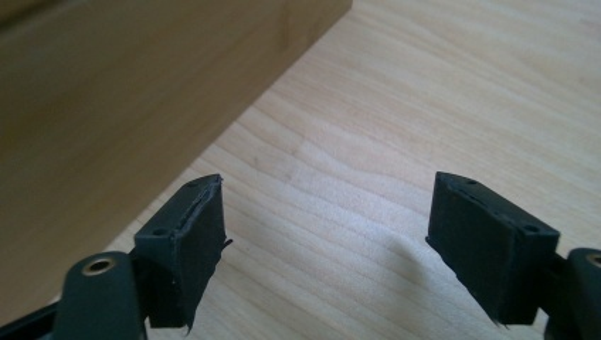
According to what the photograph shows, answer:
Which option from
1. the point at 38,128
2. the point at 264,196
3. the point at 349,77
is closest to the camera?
the point at 38,128

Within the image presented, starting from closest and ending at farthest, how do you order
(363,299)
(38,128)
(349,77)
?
(38,128), (363,299), (349,77)

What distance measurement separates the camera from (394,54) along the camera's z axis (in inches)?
6.69

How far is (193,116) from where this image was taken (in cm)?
12.0

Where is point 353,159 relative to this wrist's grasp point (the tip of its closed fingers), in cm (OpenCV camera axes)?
(1.4, -1.1, 2.1)

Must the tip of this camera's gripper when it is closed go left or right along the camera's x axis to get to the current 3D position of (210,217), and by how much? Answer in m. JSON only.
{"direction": "left", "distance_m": 0.032}

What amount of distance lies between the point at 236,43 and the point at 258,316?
0.331 feet

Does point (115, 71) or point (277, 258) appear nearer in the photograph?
point (115, 71)

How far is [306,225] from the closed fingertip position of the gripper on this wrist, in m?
0.02

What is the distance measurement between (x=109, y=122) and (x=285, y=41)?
0.298ft

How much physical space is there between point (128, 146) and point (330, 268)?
0.08 metres

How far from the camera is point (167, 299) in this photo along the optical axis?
6.3 cm

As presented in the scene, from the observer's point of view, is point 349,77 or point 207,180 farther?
point 349,77

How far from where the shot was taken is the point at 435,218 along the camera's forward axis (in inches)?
3.49

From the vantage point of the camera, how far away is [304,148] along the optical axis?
137mm

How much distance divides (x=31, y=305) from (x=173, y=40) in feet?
0.32

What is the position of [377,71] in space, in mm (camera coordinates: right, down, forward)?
(41, -52, 163)

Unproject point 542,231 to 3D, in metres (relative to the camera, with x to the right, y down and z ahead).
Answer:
(0.048, 0.012, 0.061)

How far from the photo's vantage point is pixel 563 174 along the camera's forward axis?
12.9 cm

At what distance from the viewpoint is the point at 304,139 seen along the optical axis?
0.14 metres

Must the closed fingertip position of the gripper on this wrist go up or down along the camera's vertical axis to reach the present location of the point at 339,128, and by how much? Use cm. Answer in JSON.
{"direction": "up", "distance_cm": 2.6}

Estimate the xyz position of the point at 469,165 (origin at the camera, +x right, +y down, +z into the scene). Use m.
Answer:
(0.073, -0.002, 0.132)

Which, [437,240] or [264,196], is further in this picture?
[264,196]

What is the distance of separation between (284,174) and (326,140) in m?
0.03

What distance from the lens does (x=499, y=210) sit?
0.07m

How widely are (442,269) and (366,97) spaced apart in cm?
8.6

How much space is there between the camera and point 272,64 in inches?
5.88
